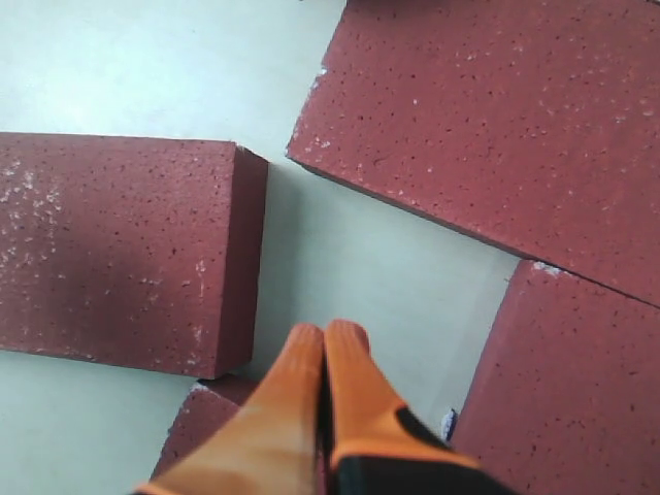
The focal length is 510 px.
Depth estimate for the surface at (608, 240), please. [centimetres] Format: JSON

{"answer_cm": 21.7}

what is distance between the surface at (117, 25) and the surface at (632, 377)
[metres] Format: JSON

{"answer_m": 0.346}

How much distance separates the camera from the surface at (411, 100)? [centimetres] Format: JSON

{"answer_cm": 23.8}

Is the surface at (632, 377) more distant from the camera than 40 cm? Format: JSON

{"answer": false}

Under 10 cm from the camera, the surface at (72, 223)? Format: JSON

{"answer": false}

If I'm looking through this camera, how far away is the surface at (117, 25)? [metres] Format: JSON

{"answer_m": 0.331}

